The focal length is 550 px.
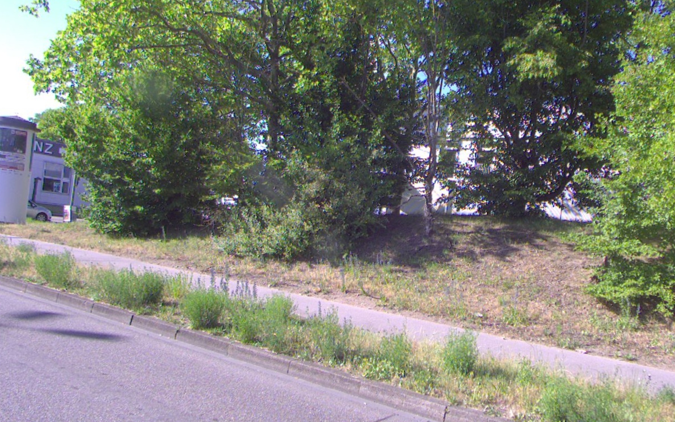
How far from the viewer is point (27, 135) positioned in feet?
74.6

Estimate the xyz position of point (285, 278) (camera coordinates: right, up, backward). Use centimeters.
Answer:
(-115, -147, -1237)

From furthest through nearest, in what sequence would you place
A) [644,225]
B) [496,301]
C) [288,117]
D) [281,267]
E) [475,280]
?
[288,117] > [281,267] > [475,280] > [496,301] > [644,225]

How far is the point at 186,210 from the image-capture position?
1809 centimetres

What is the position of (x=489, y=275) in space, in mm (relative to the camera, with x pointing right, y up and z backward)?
(3301, -1348, -11487)

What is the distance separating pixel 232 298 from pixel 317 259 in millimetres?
4922

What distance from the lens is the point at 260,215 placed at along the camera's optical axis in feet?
47.5

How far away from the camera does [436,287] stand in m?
11.5

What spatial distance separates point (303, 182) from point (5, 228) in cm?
1217

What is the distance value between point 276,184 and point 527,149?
7050mm

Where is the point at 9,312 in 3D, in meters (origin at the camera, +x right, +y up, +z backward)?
(-4.56, -1.39, -8.04)

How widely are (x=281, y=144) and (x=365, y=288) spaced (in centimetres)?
743

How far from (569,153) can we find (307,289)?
7.31m

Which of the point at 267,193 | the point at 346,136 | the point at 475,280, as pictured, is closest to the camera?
the point at 475,280

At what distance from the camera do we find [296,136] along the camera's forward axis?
54.1 feet

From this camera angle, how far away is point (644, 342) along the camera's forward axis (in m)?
8.32

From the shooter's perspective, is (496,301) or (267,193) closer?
(496,301)

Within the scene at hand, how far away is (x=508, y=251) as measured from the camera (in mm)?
12705

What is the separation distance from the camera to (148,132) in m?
17.2

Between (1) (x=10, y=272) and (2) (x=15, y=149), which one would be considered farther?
(2) (x=15, y=149)

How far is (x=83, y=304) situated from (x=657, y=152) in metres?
9.65

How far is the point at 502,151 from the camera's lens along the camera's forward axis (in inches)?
611

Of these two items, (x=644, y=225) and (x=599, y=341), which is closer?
(x=599, y=341)
